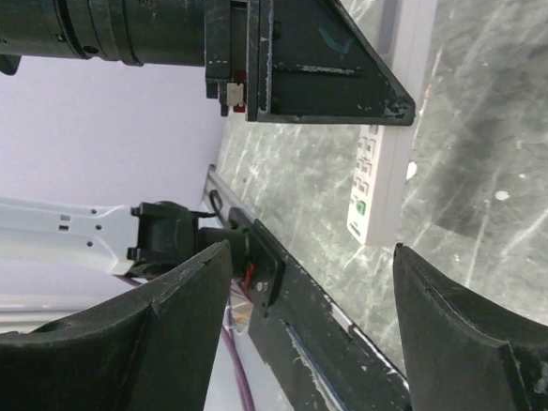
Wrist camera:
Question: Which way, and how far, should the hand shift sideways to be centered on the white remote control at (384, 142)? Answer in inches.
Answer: Approximately 1.4 inches right.

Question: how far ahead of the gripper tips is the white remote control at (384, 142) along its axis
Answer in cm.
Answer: 7.8 centimeters along the approach axis.

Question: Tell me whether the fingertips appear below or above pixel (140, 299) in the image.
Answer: The fingertips appear above pixel (140, 299) in the image.

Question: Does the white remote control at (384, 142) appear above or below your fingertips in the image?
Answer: In the image, the white remote control at (384, 142) is above the fingertips.

